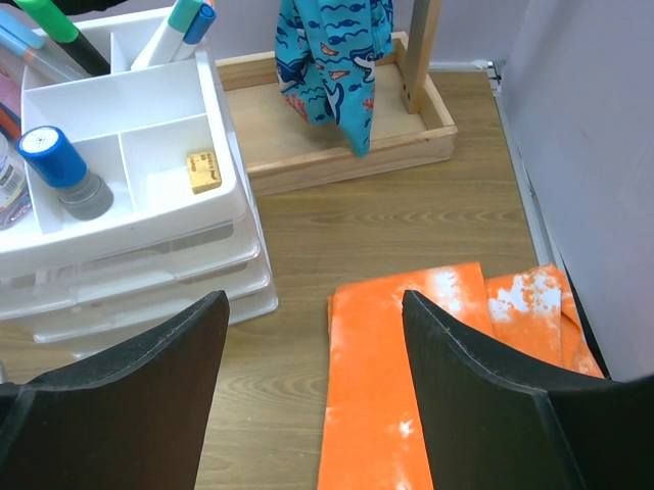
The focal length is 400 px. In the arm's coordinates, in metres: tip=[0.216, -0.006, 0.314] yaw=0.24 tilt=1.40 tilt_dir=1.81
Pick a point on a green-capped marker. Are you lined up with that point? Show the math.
Green-capped marker: pixel (94, 66)
Going straight down, the gripper lands at: (333, 413)
Offset right in the picture ≈ -0.177 m
Offset up in the picture ≈ 0.223 m
Picture right, in the arm's axes = (cos(yaw), sin(yaw)) = (cos(0.24), sin(0.24)) = (0.971, 0.238)
Picture up, in the arm's axes = (-sin(yaw), cos(yaw)) = (-0.238, 0.971)
Move = offset right × picture right + offset up × picture up = -0.177 × (0.971, 0.238) + 0.223 × (-0.238, 0.971) = (-0.225, 0.174) m
Target = tip + move = (0.216, -0.006) + (-0.225, 0.174) = (-0.009, 0.168) m
Length of the move = √((-0.225)² + 0.174²) = 0.284 m
Lined up (within 0.02 m)? 0.284 ≥ 0.02, so no
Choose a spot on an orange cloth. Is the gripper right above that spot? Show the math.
Orange cloth: pixel (373, 444)
Going straight down, the gripper lands at: (333, 413)
Offset right in the picture ≈ 0.038 m
Offset up in the picture ≈ -0.028 m
Picture right, in the arm's axes = (cos(yaw), sin(yaw)) = (cos(0.24), sin(0.24)) = (0.971, 0.238)
Picture up, in the arm's axes = (-sin(yaw), cos(yaw)) = (-0.238, 0.971)
Move = offset right × picture right + offset up × picture up = 0.038 × (0.971, 0.238) + (-0.028) × (-0.238, 0.971) = (0.044, -0.018) m
Target = tip + move = (0.216, -0.006) + (0.044, -0.018) = (0.260, -0.024) m
Length of the move = √(0.044² + (-0.018)²) = 0.048 m
Lined up (within 0.02 m)? 0.048 ≥ 0.02, so no
